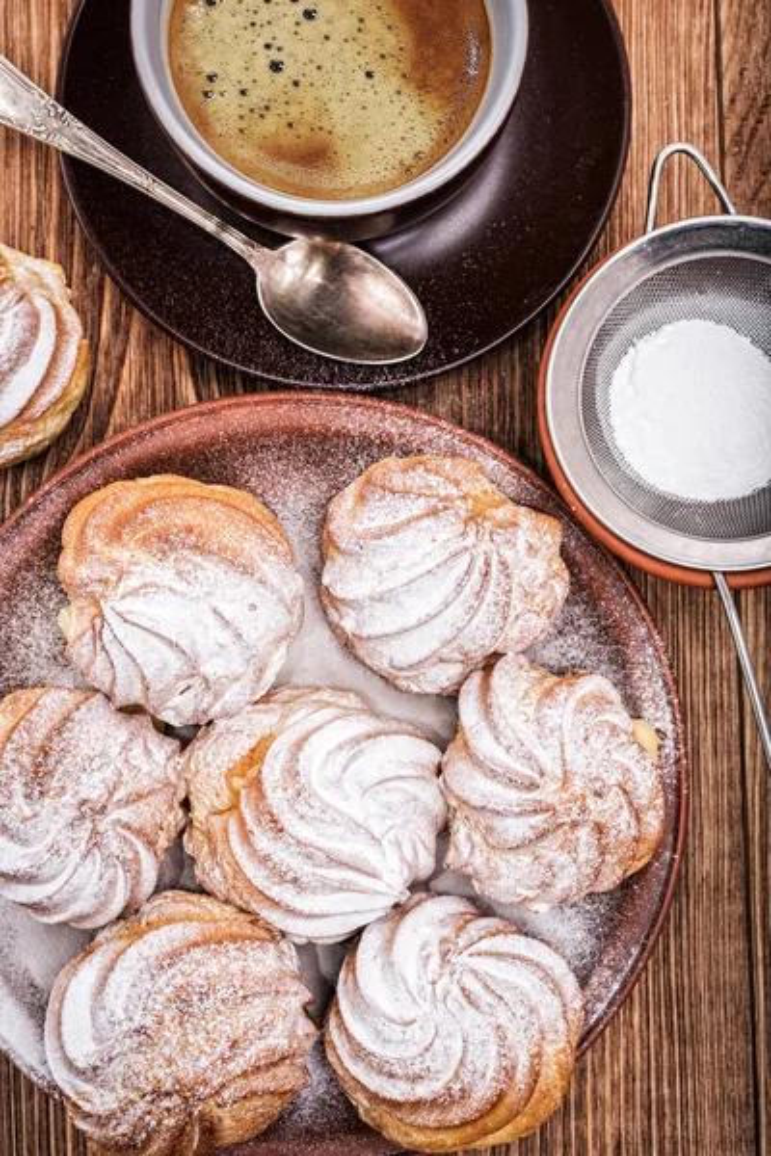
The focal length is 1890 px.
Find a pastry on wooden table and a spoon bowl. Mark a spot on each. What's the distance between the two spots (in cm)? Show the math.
Pastry on wooden table: pixel (313, 812), depth: about 46.0 cm
Spoon bowl: pixel (340, 303), depth: about 48.5 cm
Gap across the image: about 12.8 cm
Depth gap = 48.5 - 46.0 = 2.5 cm
Straight-line distance = sqrt(gap across the image^2 + depth gap^2) = sqrt(12.8^2 + 2.5^2) = 13.0 cm
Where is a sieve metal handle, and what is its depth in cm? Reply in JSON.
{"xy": [704, 170], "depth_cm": 47.9}
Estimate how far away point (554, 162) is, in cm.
48.4
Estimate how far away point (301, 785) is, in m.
0.460
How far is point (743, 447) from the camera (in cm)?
49.2
